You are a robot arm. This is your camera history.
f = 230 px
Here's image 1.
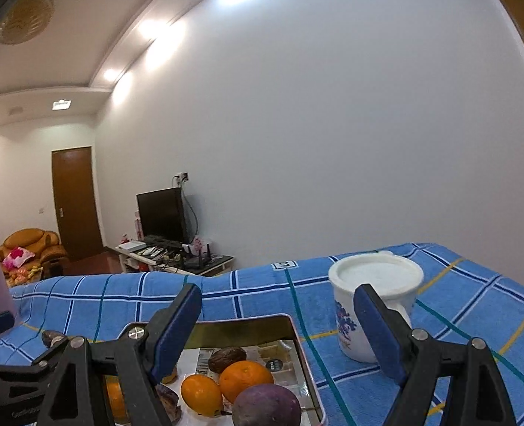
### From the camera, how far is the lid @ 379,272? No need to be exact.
~8 in

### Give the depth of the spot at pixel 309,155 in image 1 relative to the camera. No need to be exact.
~47 in

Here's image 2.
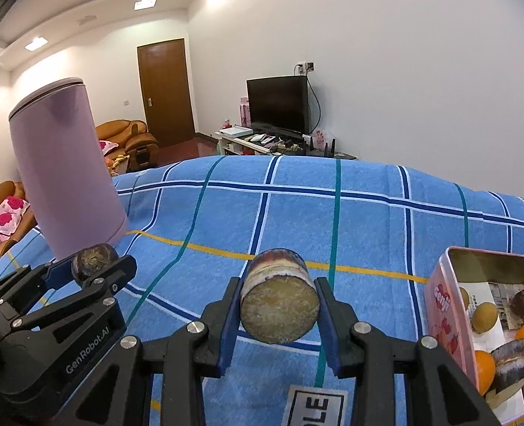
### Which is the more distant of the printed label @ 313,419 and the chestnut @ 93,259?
the chestnut

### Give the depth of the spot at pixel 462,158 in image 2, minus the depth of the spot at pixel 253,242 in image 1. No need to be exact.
-28 in

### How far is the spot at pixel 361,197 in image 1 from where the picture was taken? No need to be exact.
~42 in

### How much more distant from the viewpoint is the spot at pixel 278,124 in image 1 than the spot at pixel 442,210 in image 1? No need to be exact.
~18 in

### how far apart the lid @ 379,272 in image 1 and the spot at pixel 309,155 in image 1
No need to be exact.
~42 in

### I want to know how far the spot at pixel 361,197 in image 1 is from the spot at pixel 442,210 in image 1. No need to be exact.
~17 in

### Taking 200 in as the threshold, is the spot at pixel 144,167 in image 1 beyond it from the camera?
no

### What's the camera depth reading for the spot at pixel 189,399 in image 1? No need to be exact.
~6 in

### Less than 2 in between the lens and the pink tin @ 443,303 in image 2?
no

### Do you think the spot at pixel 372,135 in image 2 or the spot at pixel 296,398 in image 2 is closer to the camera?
the spot at pixel 296,398 in image 2

